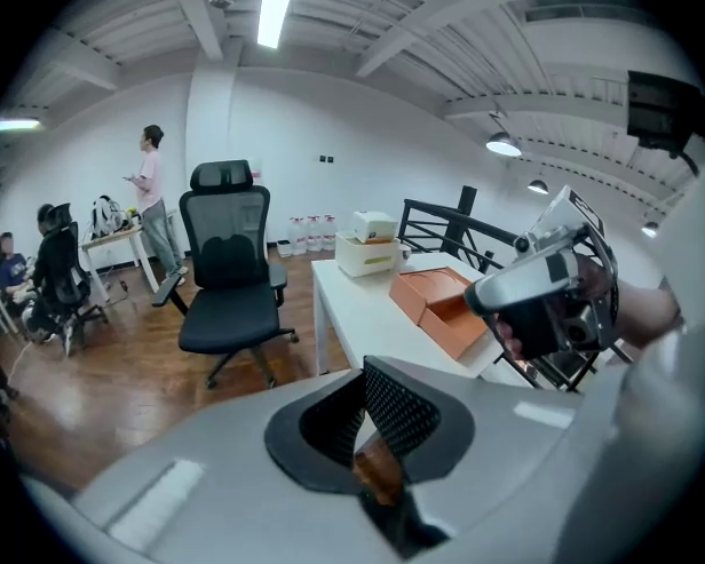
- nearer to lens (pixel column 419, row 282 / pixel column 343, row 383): pixel column 343, row 383
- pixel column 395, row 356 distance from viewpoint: 0.351 m
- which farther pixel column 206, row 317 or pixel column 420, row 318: pixel column 206, row 317
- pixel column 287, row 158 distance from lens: 2.049 m
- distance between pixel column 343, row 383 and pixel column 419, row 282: 0.472 m
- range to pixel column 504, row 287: 0.096 m
